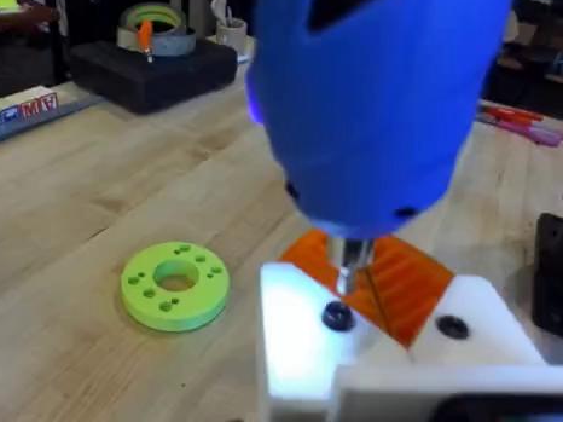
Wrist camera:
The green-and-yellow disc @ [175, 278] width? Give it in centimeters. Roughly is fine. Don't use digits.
Nine centimetres
